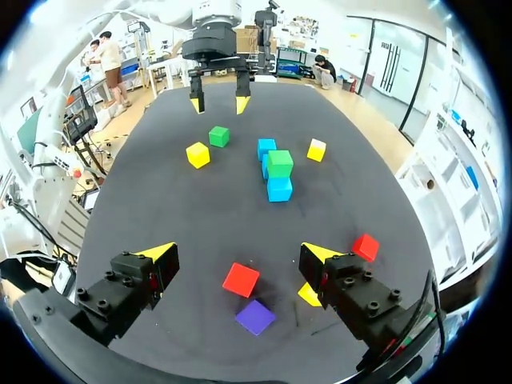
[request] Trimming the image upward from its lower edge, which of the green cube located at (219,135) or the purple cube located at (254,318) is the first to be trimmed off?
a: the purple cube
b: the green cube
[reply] a
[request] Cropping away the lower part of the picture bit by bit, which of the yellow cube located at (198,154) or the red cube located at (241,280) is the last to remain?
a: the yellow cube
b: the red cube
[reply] a
